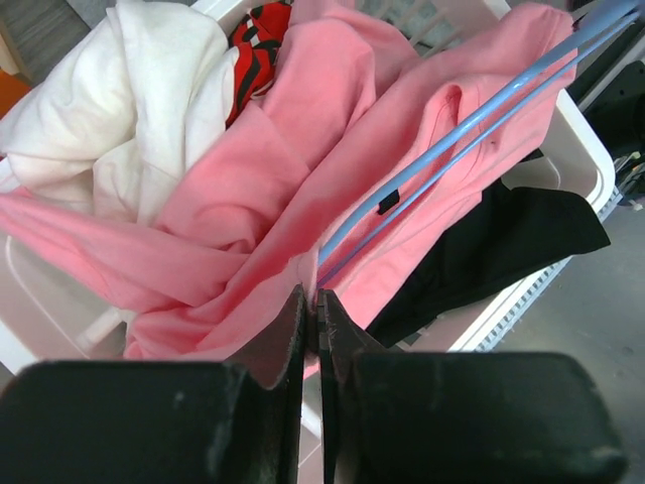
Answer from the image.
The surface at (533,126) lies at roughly 0.272 metres from the camera.
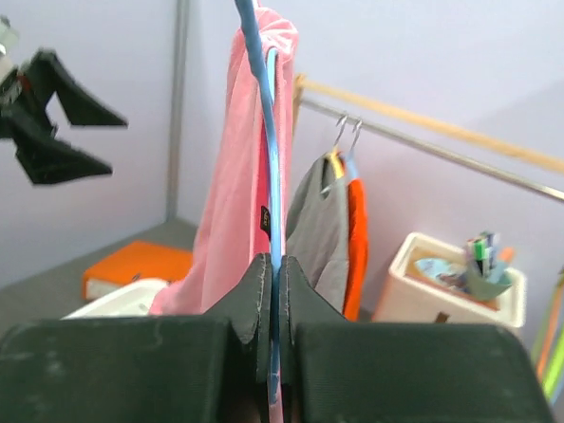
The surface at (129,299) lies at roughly 0.767 metres from the camera.
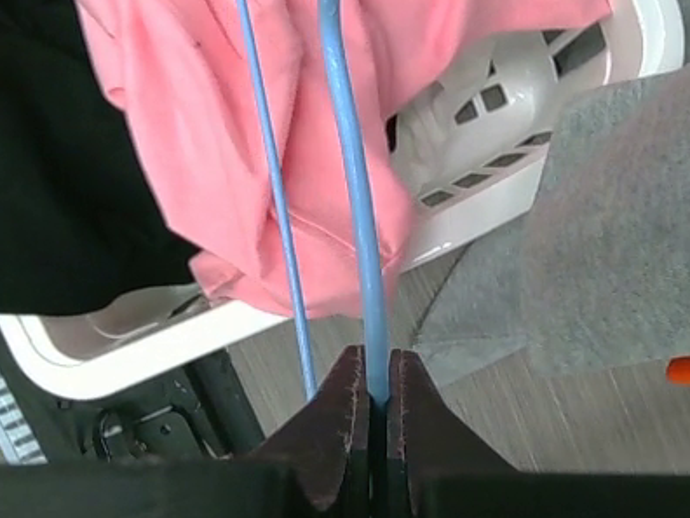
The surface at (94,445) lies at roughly 0.436 metres from the camera.
